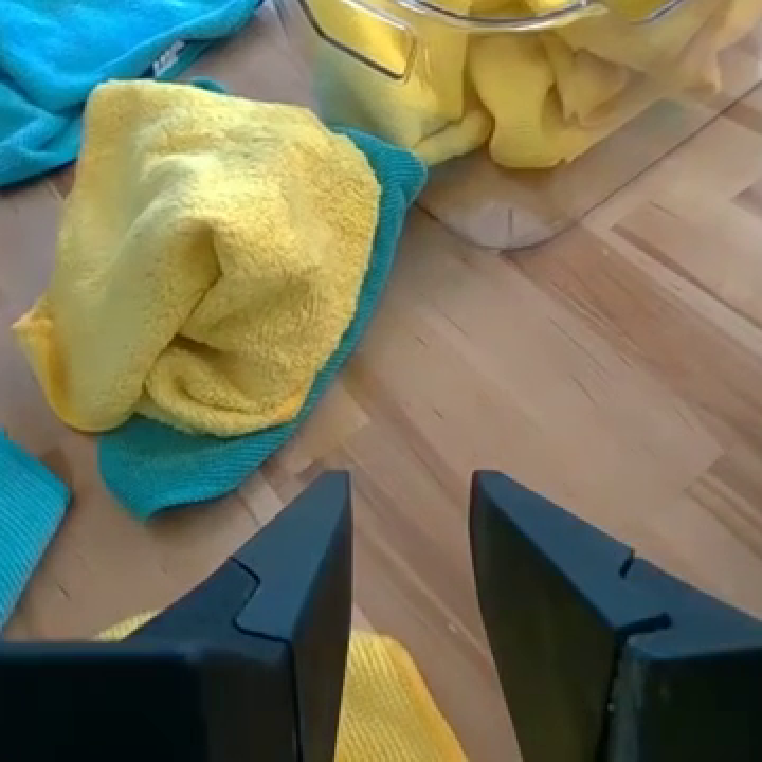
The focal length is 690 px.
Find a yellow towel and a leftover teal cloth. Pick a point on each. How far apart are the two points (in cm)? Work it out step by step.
Yellow towel: at (185, 324), depth ≈ 24.0 cm
Leftover teal cloth: at (166, 466), depth ≈ 24.6 cm
Offset across the image ≈ 5.1 cm
Depth offset = 24.6 - 24.0 = 0.6 cm
Straight-line distance = √(offset across the image² + depth offset²) = √(5.1² + 0.6²) = 5.1 cm
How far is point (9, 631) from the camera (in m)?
0.229
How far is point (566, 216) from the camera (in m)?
0.297
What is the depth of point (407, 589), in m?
0.218
